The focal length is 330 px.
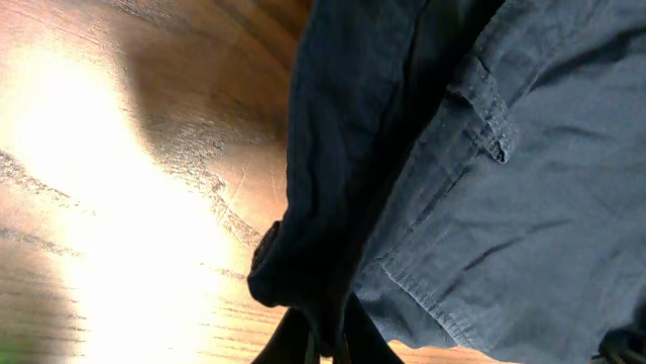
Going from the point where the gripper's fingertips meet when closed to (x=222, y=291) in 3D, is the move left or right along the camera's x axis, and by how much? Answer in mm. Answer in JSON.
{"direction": "left", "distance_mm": 43}

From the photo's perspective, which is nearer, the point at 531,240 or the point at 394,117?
the point at 394,117

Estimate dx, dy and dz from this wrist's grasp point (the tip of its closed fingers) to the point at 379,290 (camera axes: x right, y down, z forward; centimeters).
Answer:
(2.8, 2.0, 6.9)

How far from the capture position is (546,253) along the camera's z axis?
0.201 metres

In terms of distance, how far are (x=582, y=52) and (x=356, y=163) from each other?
118 mm

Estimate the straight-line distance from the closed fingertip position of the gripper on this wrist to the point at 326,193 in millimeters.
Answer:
41

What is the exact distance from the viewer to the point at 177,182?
0.112m

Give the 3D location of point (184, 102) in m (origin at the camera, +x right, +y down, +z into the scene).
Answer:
(-0.044, -0.025, 0.102)

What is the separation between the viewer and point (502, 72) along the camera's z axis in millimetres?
132

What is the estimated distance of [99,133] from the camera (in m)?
0.097

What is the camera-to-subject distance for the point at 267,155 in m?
0.120

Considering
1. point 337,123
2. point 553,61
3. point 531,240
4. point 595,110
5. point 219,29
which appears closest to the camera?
point 219,29

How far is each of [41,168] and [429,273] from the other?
6.55 inches

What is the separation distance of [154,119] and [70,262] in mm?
59

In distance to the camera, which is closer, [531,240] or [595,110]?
[595,110]

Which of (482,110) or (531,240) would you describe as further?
(531,240)

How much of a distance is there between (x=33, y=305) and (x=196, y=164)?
0.075m

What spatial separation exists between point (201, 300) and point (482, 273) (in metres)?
0.152

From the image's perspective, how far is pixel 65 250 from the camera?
0.356 ft

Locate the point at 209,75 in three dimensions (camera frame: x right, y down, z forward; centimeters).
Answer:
(-3.6, -3.3, 10.1)

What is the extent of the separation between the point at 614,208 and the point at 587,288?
0.219ft

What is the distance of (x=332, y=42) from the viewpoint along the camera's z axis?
0.109 m

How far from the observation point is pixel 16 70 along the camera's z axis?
85mm

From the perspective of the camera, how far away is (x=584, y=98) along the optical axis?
157mm

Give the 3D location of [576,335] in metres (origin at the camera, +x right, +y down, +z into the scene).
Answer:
(0.197, 0.119, 0.254)

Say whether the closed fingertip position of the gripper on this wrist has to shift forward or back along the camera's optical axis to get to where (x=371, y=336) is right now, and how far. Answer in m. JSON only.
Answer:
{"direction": "back", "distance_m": 0.031}

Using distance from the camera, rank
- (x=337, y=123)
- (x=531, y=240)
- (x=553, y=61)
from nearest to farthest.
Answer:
(x=337, y=123) → (x=553, y=61) → (x=531, y=240)
